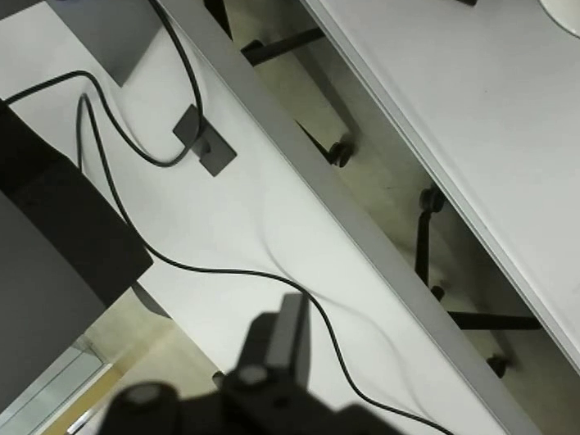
the spot at pixel (351,153) distance from the spot at pixel (222,412) (mm) = 1732
farthest of the spot at pixel (256,228) and the spot at pixel (351,153) = spot at pixel (351,153)
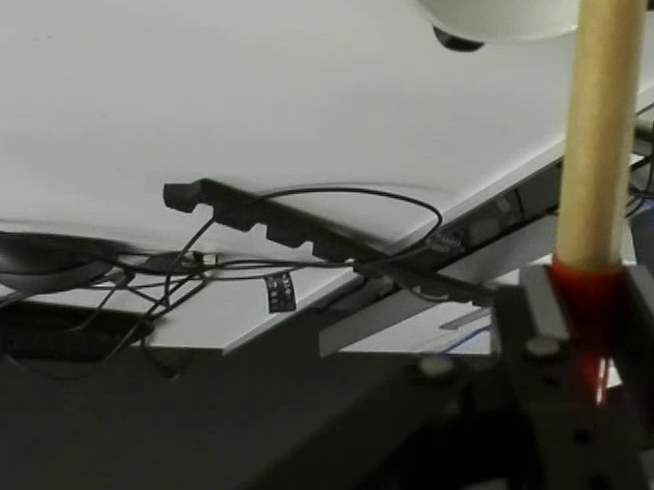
the spot at pixel (36,159) distance from the spot at pixel (543,134) (mm) = 349
farthest of the spot at pixel (111,428) and the spot at pixel (631,60) = spot at pixel (111,428)
